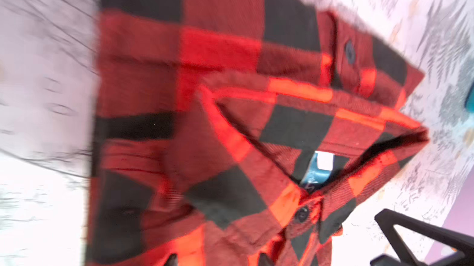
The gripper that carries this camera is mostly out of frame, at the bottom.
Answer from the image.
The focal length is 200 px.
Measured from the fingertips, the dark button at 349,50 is 171 millimeters away.
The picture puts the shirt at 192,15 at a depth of 102 millimeters.
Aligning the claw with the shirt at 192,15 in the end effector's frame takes 13 millimeters to the left and 97 millimeters up.
